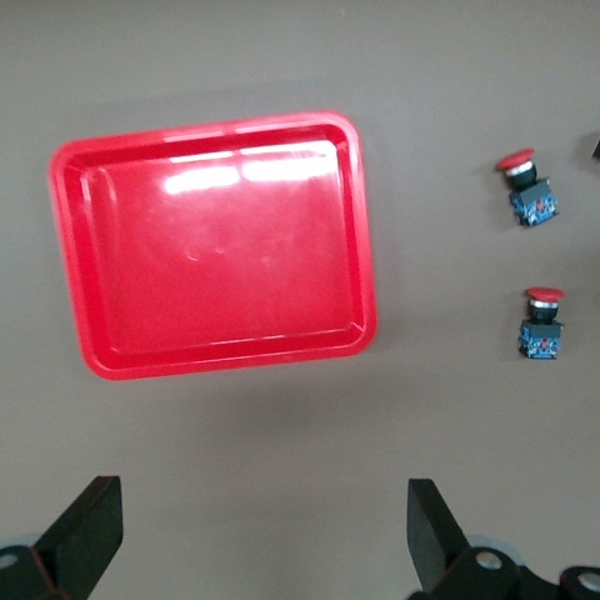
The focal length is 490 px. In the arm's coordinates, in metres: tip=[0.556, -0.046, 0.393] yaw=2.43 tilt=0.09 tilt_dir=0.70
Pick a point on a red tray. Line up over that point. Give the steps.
Red tray: pixel (218, 250)
Spot straight below the gripper: (292, 297)
Gap right in the picture ≈ -0.083 m
Gap up in the picture ≈ 0.054 m
Picture right, in the arm's axes = (cos(yaw), sin(yaw)) = (cos(2.43), sin(2.43)) = (-0.757, 0.653)
Picture up, in the arm's axes = (-sin(yaw), cos(yaw)) = (-0.653, -0.757)
Move = gap right × picture right + gap up × picture up = -0.083 × (-0.757, 0.653) + 0.054 × (-0.653, -0.757) = (0.028, -0.095) m
New position = tip + move = (0.556, -0.046) + (0.028, -0.095) = (0.584, -0.141) m
Distance to move = √(0.028² + (-0.095)²) = 0.099 m
Lined up to begin with (within 0.02 m)? 0.099 ≥ 0.02, so no
